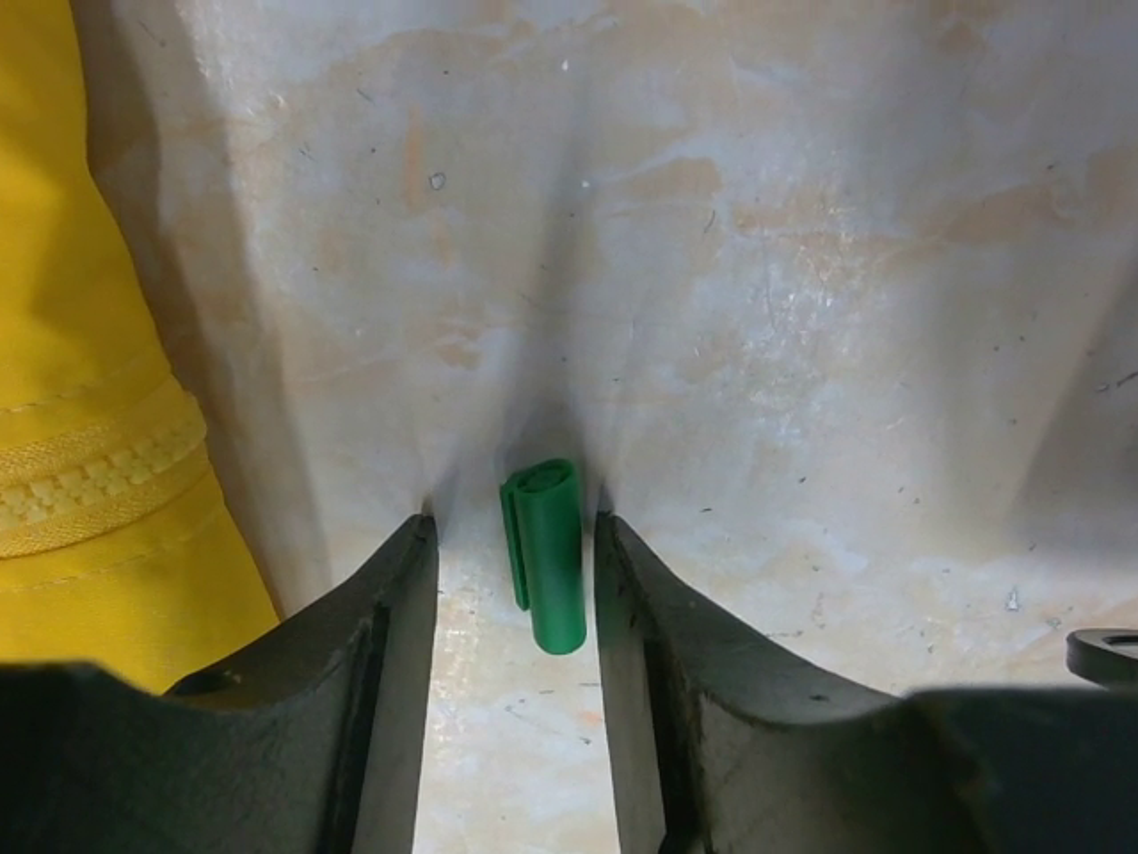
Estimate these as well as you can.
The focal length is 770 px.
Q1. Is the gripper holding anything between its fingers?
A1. No, its fingers are open on either side of a green pen cap but don't appear to be gripping it.

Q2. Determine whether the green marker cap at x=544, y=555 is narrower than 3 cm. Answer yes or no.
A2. yes

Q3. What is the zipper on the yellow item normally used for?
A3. Opening and closing it

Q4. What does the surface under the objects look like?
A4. Pale with tan patches and dark specks

